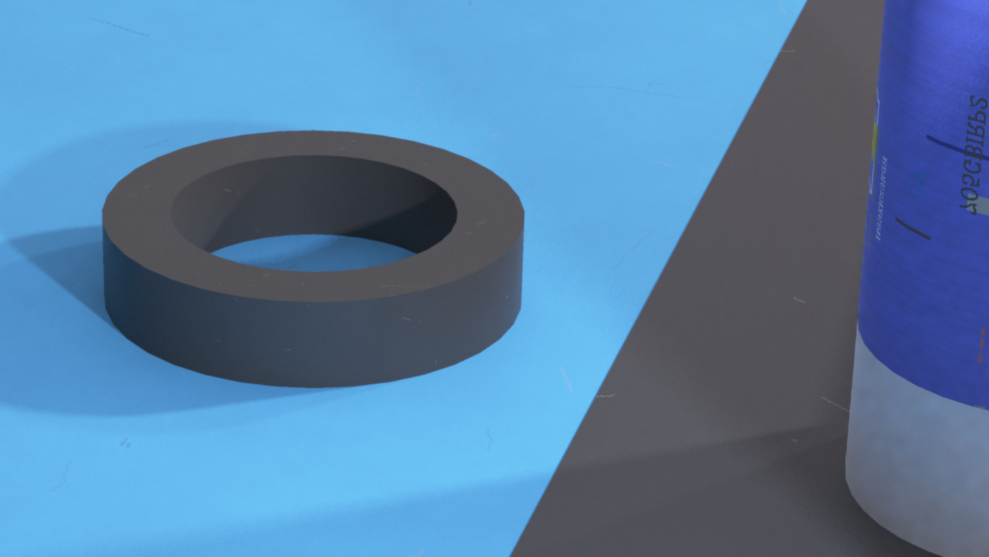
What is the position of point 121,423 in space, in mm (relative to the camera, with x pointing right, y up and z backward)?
(-91, -36, -774)

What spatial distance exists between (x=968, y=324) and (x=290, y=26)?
0.380 meters

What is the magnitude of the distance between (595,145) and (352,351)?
0.176 meters

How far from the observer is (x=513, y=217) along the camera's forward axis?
834 millimetres

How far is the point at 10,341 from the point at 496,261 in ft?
0.416

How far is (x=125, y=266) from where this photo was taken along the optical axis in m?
0.808

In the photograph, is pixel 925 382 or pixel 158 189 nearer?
pixel 925 382

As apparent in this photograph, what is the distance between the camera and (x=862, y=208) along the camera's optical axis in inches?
35.65

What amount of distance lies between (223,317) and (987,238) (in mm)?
203

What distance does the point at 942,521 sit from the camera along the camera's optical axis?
723mm

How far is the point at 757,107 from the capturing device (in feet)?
3.195

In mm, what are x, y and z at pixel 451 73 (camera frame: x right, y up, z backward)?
(-14, 65, -993)

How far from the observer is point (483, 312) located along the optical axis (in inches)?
31.93

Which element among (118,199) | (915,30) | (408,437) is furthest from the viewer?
(118,199)

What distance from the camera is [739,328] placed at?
2.729ft

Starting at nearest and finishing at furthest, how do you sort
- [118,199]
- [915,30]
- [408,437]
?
[915,30]
[408,437]
[118,199]

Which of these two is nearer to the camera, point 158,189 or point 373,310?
point 373,310

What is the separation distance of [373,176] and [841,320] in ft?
0.443

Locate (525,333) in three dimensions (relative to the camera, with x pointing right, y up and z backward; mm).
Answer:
(8, -15, -826)

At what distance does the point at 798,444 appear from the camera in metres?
0.773

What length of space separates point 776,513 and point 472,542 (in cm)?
7.3

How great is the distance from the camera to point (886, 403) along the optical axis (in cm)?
72.7
